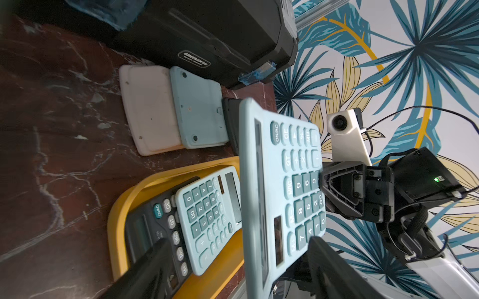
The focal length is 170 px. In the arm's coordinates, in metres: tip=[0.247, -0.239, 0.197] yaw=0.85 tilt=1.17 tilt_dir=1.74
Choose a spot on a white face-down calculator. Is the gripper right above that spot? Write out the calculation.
White face-down calculator: at (148, 109)
Going straight down, the gripper lands at: (239, 243)
Gap right in the image ≈ 0.008 m (as if seen from straight overhead; perspective puts the point's pixel left of the landing spot)
Gap up in the image ≈ 0.142 m
Image right, in the arm's axes = (cos(yaw), sin(yaw)) = (cos(0.85), sin(0.85)) = (0.660, 0.751)
Image up, in the arm's axes = (-sin(yaw), cos(yaw)) = (-0.751, 0.660)
Move = gap right · image right + gap up · image up = 0.008 · (0.660, 0.751) + 0.142 · (-0.751, 0.660) = (-0.101, 0.100) m
Goal = tip + move = (0.247, -0.239) + (-0.101, 0.100) = (0.146, -0.139) m
Length of the move = √((-0.101)² + 0.100²) = 0.142 m
Lined up (within 0.02 m)? 0.142 ≥ 0.02, so no
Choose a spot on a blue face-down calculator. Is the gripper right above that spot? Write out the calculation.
Blue face-down calculator: at (196, 106)
Going straight down, the gripper lands at: (239, 243)
Gap right in the image ≈ 0.069 m (as if seen from straight overhead; perspective puts the point's pixel left of the landing spot)
Gap up in the image ≈ 0.167 m
Image right, in the arm's axes = (cos(yaw), sin(yaw)) = (cos(0.85), sin(0.85)) = (0.660, 0.751)
Image up, in the arm's axes = (-sin(yaw), cos(yaw)) = (-0.751, 0.660)
Move = gap right · image right + gap up · image up = 0.069 · (0.660, 0.751) + 0.167 · (-0.751, 0.660) = (-0.080, 0.162) m
Goal = tip + move = (0.247, -0.239) + (-0.080, 0.162) = (0.167, -0.077) m
Length of the move = √((-0.080)² + 0.162²) = 0.181 m
Lined up (within 0.02 m)? 0.181 ≥ 0.02, so no
